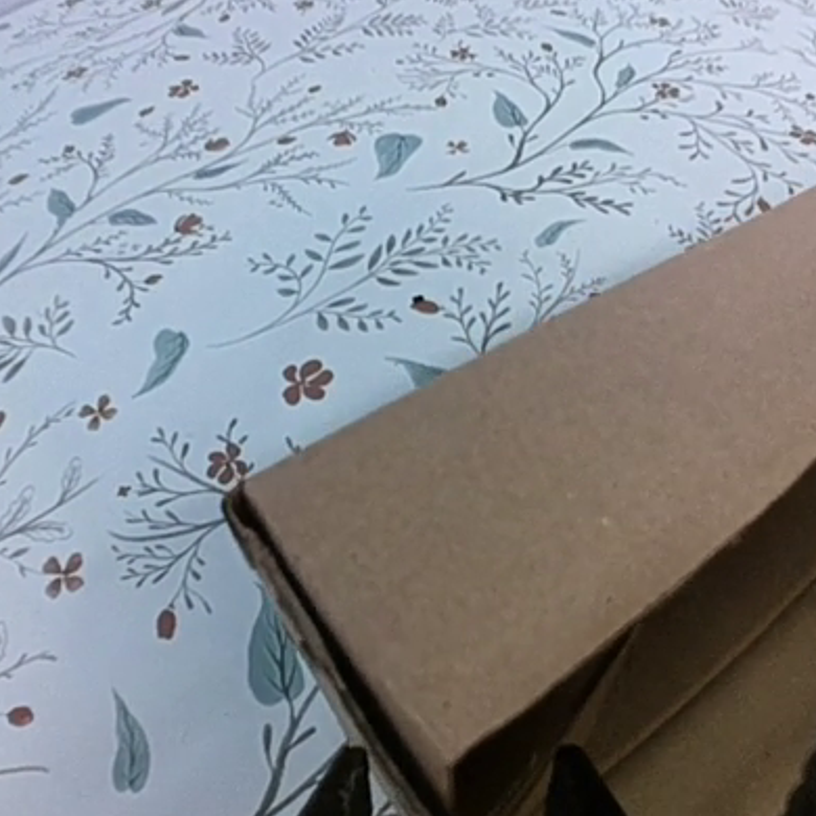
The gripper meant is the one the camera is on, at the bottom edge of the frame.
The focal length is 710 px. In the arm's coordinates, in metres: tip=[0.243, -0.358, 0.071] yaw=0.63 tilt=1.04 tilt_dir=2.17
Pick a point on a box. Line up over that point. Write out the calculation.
Box: at (626, 538)
Going straight down, the gripper lands at: (462, 781)
Offset right in the picture ≈ 0.015 m
Offset up in the picture ≈ 0.021 m
Picture right, in the arm's axes = (cos(yaw), sin(yaw)) = (cos(0.63), sin(0.63)) = (0.808, 0.589)
Picture up, in the arm's axes = (-sin(yaw), cos(yaw)) = (-0.589, 0.808)
Move = offset right * picture right + offset up * picture up = 0.015 * (0.808, 0.589) + 0.021 * (-0.589, 0.808) = (0.000, 0.026) m
Target = tip + move = (0.243, -0.358) + (0.000, 0.026) = (0.243, -0.332) m
Distance to move = sqrt(0.000^2 + 0.026^2) = 0.026 m
Lined up before the move (within 0.02 m)? 0.026 >= 0.02, so no
